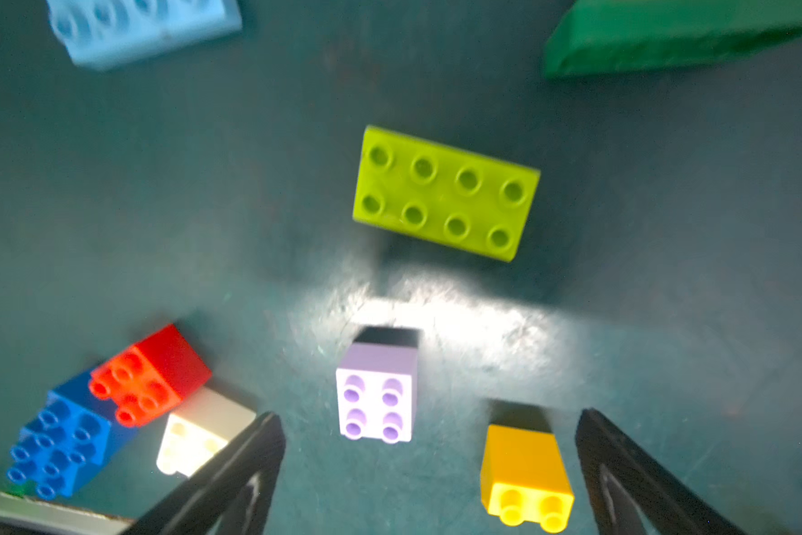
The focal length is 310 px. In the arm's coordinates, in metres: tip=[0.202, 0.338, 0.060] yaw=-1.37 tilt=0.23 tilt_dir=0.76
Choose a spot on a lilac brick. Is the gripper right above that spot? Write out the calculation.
Lilac brick: at (376, 391)
Where the gripper would land: (437, 345)
Gap right in the image ≈ -0.024 m
Gap up in the image ≈ -0.011 m
Image right, in the arm's axes = (cos(yaw), sin(yaw)) = (cos(-1.37), sin(-1.37)) = (0.199, -0.980)
Image up, in the arm's axes = (-sin(yaw), cos(yaw)) = (0.980, 0.199)
Move = gap right · image right + gap up · image up = -0.024 · (0.199, -0.980) + (-0.011) · (0.980, 0.199) = (-0.016, 0.021) m
Target = tip + move = (0.202, 0.338) + (-0.016, 0.021) = (0.186, 0.359) m
Length of the move = √((-0.016)² + 0.021²) = 0.026 m
Lined up (within 0.02 m)? 0.026 ≥ 0.02, so no
